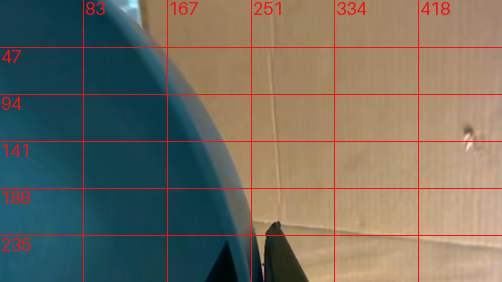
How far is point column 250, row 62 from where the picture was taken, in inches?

15.5 inches

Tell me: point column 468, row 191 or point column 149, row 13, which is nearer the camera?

point column 468, row 191

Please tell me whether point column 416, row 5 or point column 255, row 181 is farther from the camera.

point column 255, row 181

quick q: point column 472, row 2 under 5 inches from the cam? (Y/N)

N

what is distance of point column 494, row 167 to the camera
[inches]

12.4 inches

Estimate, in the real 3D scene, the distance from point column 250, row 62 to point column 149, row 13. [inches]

6.3 inches

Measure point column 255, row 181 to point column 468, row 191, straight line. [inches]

9.0 inches

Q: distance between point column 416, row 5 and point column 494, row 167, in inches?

6.7 inches

